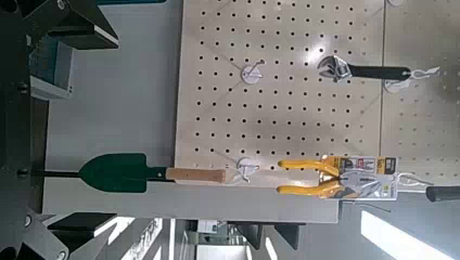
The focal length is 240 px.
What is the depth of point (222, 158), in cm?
44.4
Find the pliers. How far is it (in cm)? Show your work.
Pixel: (354, 183)
Endpoints: (329, 157), (329, 197)
Span in pixels = 197 - 157 = 40 px
True span ≈ 6.5 cm
Distance = focal length · true span / span in pixels = 240 · 6.5 / 40 = 39.0 cm
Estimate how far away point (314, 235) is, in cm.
225.0
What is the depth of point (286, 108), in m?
0.45
